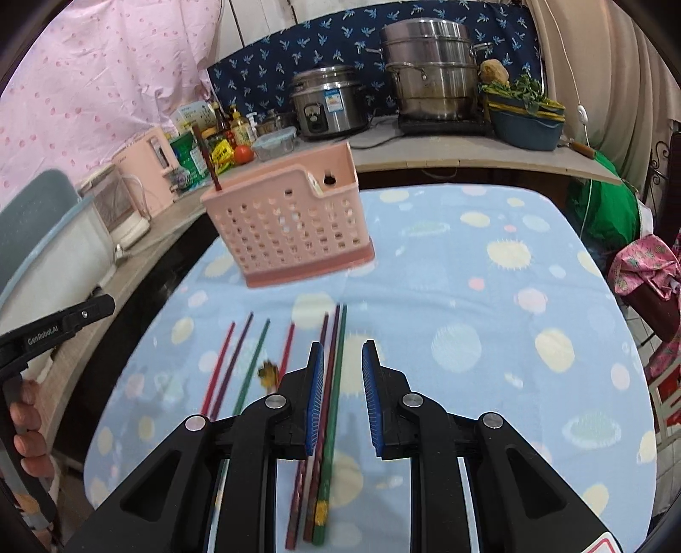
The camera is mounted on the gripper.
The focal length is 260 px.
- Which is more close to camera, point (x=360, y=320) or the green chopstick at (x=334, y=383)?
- the green chopstick at (x=334, y=383)
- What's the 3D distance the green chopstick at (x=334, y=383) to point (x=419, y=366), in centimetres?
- 7.7 centimetres
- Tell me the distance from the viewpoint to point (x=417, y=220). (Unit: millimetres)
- 385 millimetres
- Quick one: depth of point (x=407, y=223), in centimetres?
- 38.5 centimetres
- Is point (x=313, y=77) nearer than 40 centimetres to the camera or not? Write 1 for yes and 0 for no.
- 0
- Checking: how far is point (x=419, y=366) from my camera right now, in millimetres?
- 219 millimetres
